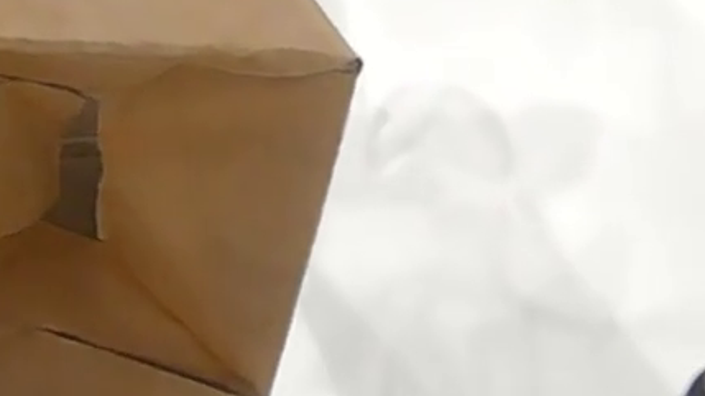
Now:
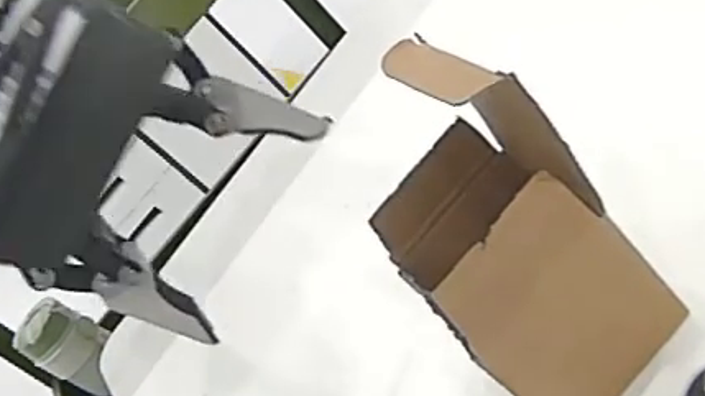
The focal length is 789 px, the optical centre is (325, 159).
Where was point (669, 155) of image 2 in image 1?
out of view
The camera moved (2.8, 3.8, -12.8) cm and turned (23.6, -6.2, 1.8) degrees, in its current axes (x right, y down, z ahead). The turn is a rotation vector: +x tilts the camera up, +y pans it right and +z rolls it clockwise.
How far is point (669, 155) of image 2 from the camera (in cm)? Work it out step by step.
In image 1: out of view, so can't triangulate
Estimated depth ≈ 41.3 cm
